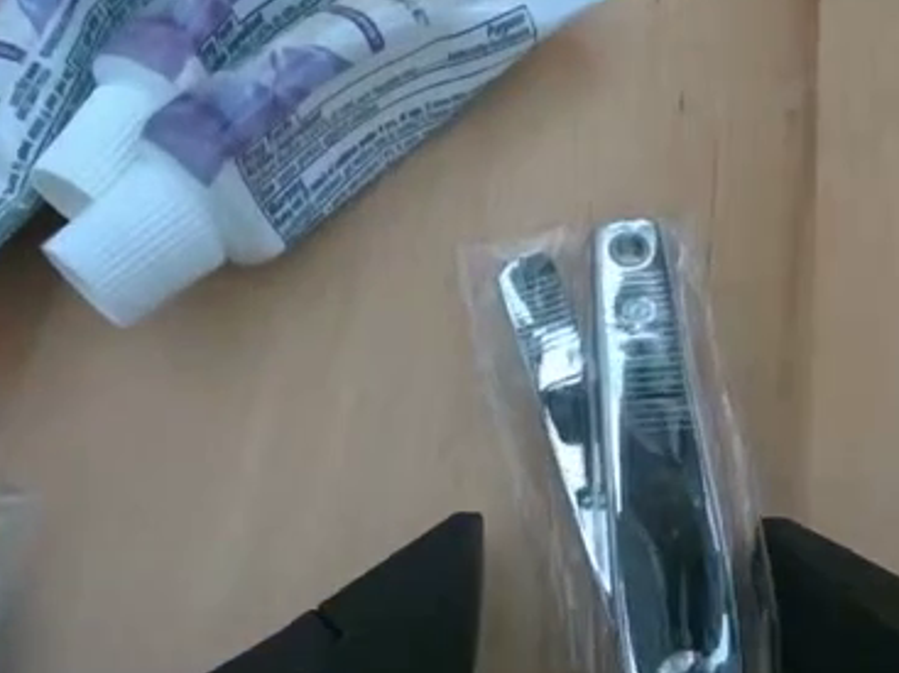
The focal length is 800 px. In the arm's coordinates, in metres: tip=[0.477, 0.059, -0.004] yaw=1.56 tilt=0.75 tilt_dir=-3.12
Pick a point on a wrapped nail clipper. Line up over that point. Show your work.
Wrapped nail clipper: pixel (628, 539)
Going straight down, the gripper lands at: (636, 543)
Gap right in the picture ≈ -0.001 m
Gap up in the picture ≈ -0.001 m
Picture right, in the arm's axes = (cos(yaw), sin(yaw)) = (cos(1.56), sin(1.56)) = (0.011, 1.000)
Picture up, in the arm's axes = (-sin(yaw), cos(yaw)) = (-1.000, 0.011)
Move = gap right * picture right + gap up * picture up = -0.001 * (0.011, 1.000) + (-0.001) * (-1.000, 0.011) = (0.001, -0.001) m
New position = tip + move = (0.477, 0.059) + (0.001, -0.001) = (0.478, 0.058) m
Length of the move = sqrt(0.001^2 + (-0.001)^2) = 0.001 m
Already lined up (within 0.02 m)? 0.001 < 0.02, so yes
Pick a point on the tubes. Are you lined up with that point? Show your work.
Tubes: pixel (251, 96)
Going straight down, the gripper lands at: (636, 543)
Gap right in the picture ≈ -0.053 m
Gap up in the picture ≈ 0.057 m
Picture right, in the arm's axes = (cos(yaw), sin(yaw)) = (cos(1.56), sin(1.56)) = (0.011, 1.000)
Picture up, in the arm's axes = (-sin(yaw), cos(yaw)) = (-1.000, 0.011)
Move = gap right * picture right + gap up * picture up = -0.053 * (0.011, 1.000) + 0.057 * (-1.000, 0.011) = (-0.058, -0.052) m
New position = tip + move = (0.477, 0.059) + (-0.058, -0.052) = (0.419, 0.007) m
Length of the move = sqrt((-0.058)^2 + (-0.052)^2) = 0.078 m
Lined up (within 0.02 m)? 0.078 >= 0.02, so no
